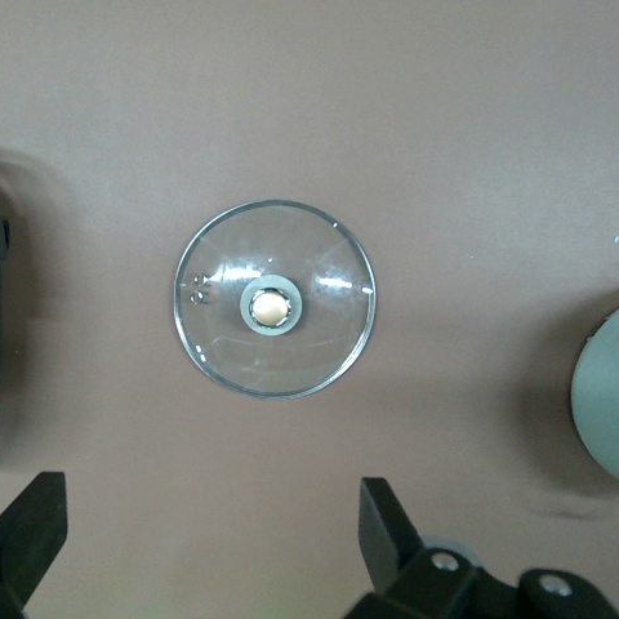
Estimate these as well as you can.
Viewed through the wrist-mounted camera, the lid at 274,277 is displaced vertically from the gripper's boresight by 6.9 cm up.
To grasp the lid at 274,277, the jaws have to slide right.
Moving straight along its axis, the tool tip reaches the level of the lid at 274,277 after 40.7 cm.
